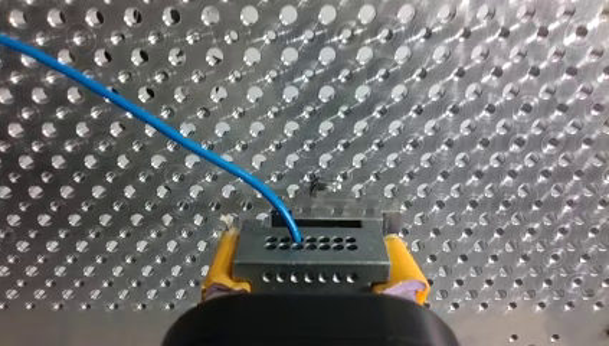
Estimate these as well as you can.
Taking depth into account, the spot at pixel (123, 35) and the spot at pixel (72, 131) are 2.6 in apart.
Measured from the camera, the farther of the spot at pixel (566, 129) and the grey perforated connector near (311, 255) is the spot at pixel (566, 129).
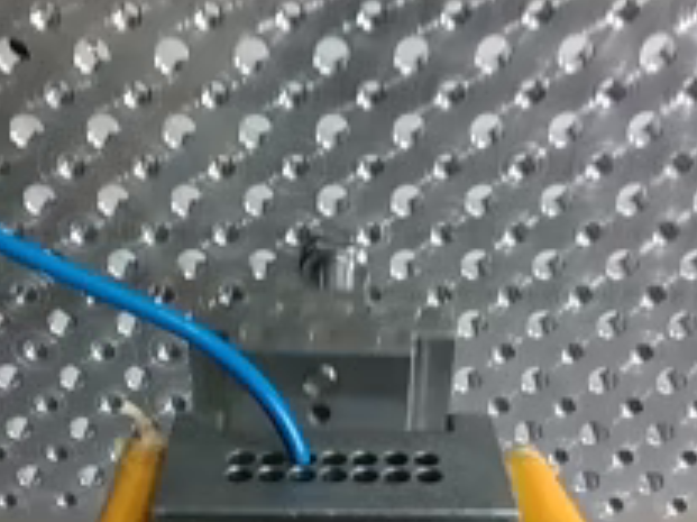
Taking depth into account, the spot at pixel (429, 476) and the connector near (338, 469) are 0.5 in apart.
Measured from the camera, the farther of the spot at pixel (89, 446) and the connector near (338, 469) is the spot at pixel (89, 446).
